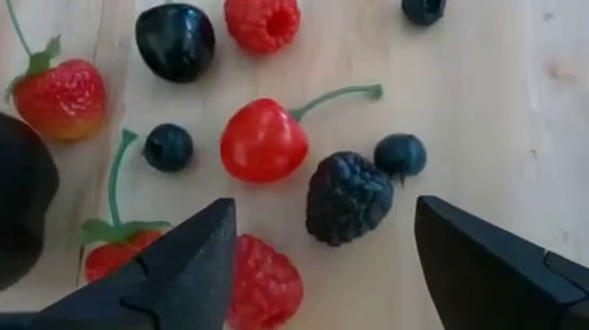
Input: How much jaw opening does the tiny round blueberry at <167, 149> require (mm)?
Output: 15
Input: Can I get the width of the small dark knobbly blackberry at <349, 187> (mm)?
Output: 22
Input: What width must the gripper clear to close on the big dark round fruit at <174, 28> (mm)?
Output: 23
